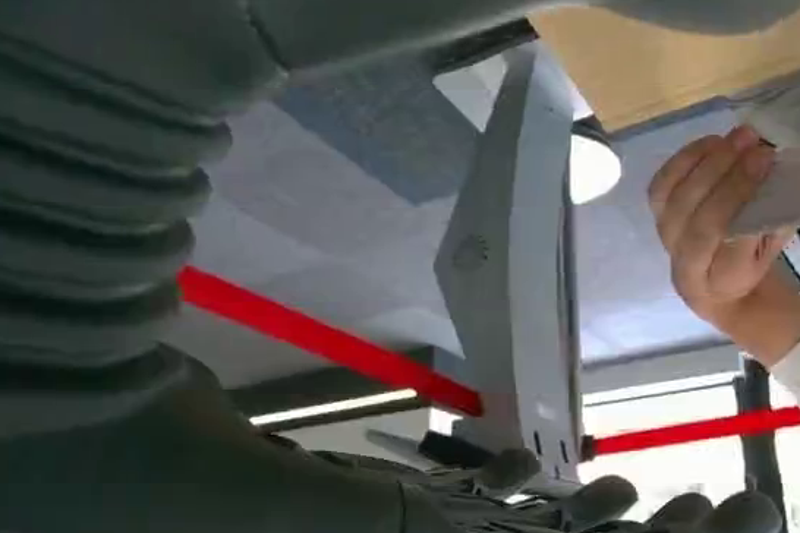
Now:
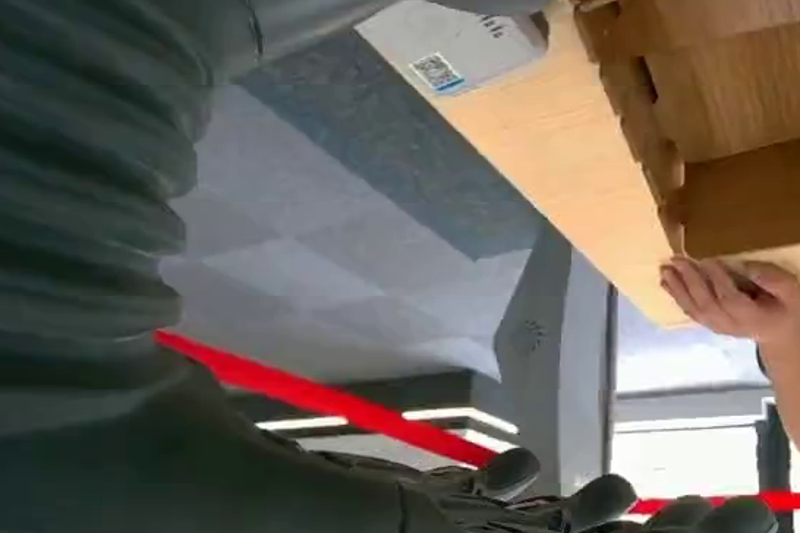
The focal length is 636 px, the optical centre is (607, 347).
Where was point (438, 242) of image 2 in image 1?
[374, 186]
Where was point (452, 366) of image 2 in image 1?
[409, 343]
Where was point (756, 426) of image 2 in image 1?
[735, 384]
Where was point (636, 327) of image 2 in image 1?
[601, 279]
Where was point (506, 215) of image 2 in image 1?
[444, 145]
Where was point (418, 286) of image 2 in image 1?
[359, 245]
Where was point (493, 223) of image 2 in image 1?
[431, 157]
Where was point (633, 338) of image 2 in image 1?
[598, 294]
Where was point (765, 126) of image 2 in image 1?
out of view
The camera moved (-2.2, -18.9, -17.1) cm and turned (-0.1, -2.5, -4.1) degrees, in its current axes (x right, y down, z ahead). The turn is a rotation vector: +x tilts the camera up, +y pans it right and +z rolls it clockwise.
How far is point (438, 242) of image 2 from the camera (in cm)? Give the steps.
Same point in image 1: (374, 186)
Lens distortion: small
With the camera's turn undone = (374, 186) rotated by (0.1, 2.5, 4.1) degrees = (417, 172)
Parallax in y = 172 - 242 = -70 px
Pixels from centre = 172 - 347 = -175 px
Depth = (focal length * move down - pixels from centre * move ahead) / parallax = (636 * (-18.9) - (-175) * (-17.1)) / (-70) = (-12020.4 - 2992.5) / (-70) = -15012.9 / (-70) = 214.5 cm
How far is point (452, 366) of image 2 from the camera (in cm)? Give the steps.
Same point in image 1: (409, 343)
Lens distortion: small
With the camera's turn undone = (409, 343) rotated by (0.1, 2.5, 4.1) degrees = (440, 329)
Parallax in y = 329 - 366 = -37 px
Pixels from centre = 329 - 347 = -18 px
Depth = (focal length * move down - pixels from centre * move ahead) / parallax = (636 * (-18.9) - (-18) * (-17.1)) / (-37) = (-12020.4 - 307.8) / (-37) = -12328.2 / (-37) = 333.2 cm
